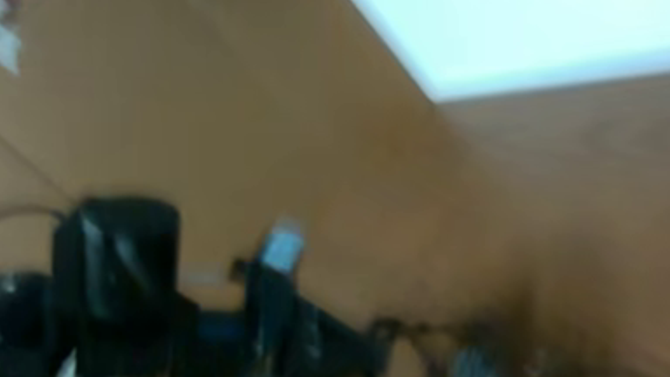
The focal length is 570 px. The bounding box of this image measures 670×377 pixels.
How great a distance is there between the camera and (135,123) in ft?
3.186

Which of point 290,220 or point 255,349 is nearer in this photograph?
point 255,349

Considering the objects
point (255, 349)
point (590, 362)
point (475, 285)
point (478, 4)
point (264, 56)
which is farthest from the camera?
point (264, 56)

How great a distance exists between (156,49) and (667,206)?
0.812m

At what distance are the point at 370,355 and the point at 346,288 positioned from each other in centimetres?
37.1

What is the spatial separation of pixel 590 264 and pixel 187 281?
736 mm

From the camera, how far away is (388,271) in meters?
0.718

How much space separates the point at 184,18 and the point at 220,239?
0.389 m

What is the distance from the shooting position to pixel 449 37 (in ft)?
3.045

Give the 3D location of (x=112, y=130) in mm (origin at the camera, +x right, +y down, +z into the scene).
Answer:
(-372, -97, 962)

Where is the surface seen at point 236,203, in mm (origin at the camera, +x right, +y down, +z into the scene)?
(-178, 27, 1033)

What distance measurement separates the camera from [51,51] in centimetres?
92.7

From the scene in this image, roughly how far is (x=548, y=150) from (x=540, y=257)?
18.4 centimetres

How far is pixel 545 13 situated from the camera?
71.6 centimetres

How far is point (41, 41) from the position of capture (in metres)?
0.920

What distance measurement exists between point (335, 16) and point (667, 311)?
0.823 meters

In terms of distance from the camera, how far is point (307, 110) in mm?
1059

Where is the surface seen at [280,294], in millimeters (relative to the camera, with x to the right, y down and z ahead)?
(-37, 72, 384)

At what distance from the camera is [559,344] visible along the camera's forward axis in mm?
430

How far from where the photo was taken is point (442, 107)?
1.042 m

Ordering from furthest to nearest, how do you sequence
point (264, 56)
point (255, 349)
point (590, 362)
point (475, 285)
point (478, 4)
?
point (264, 56)
point (478, 4)
point (475, 285)
point (590, 362)
point (255, 349)

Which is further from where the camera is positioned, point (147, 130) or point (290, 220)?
point (290, 220)

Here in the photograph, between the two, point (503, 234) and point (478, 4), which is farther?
point (478, 4)
